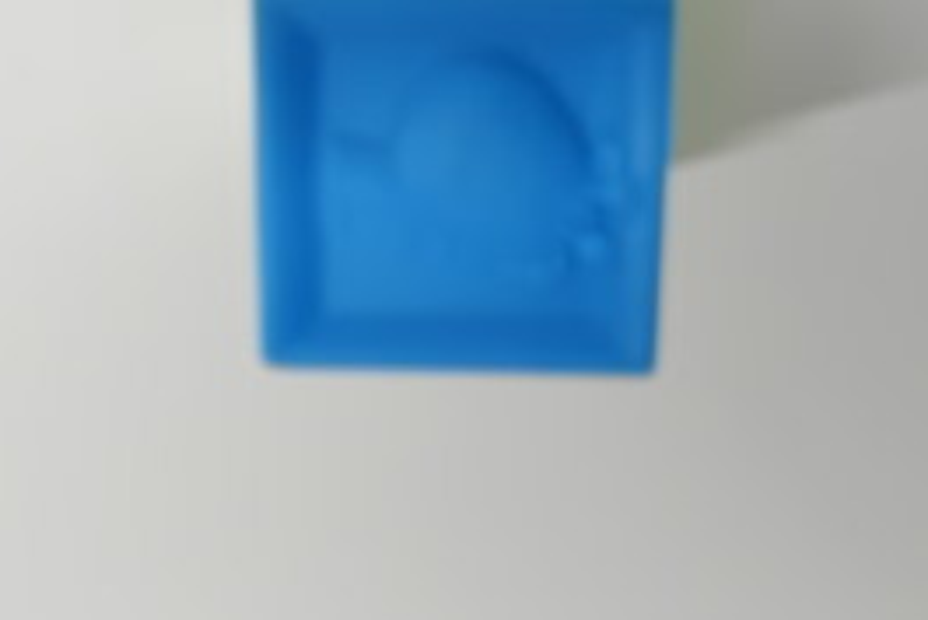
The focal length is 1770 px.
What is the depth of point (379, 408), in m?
0.349
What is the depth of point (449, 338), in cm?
23.8
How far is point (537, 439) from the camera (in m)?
0.351
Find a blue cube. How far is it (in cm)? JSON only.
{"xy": [464, 82], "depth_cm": 22.8}
